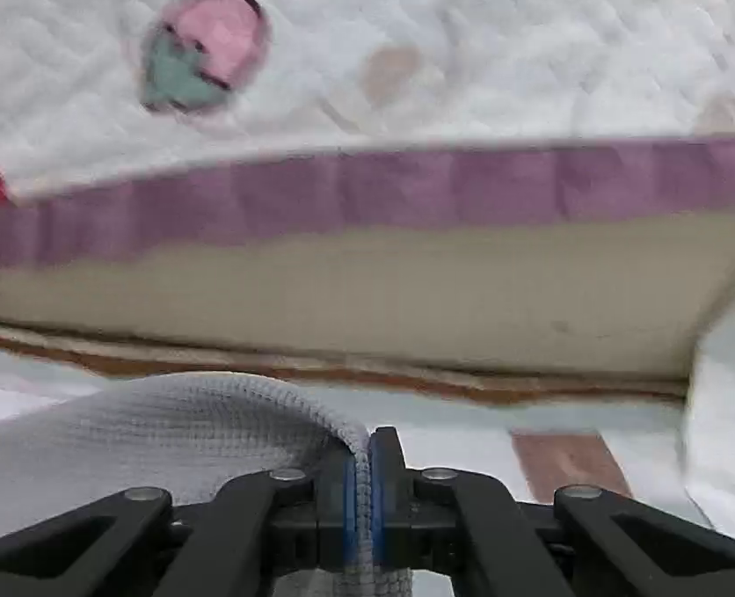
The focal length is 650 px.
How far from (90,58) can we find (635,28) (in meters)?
0.31

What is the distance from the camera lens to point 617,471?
0.39 metres

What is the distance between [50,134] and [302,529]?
327 mm

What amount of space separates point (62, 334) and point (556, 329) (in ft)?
1.13

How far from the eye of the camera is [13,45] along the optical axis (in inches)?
12.41

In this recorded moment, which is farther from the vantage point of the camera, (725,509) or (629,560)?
(725,509)

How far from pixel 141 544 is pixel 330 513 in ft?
0.10

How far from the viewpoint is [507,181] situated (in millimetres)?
356

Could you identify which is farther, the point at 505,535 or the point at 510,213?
the point at 510,213

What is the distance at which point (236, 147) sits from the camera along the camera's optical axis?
0.35 meters

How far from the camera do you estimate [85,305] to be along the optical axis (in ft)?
1.33

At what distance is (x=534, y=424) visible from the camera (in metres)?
0.42

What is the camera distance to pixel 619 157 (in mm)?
347

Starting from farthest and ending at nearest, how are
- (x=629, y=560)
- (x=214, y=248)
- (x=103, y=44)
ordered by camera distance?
(x=214, y=248)
(x=103, y=44)
(x=629, y=560)

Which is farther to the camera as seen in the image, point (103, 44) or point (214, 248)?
point (214, 248)

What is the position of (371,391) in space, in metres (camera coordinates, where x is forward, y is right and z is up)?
(0.422, 0.003, -0.060)

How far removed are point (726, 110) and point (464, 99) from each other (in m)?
0.16

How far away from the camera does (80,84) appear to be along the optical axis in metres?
0.33

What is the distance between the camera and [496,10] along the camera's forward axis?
32.5 centimetres

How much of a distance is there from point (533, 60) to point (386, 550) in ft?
1.01

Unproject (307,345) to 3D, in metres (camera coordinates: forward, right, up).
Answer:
(0.436, -0.040, -0.031)

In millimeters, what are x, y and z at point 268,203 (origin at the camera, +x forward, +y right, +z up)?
(360, -55, 53)

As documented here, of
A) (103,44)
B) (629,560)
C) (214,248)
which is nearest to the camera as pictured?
(629,560)
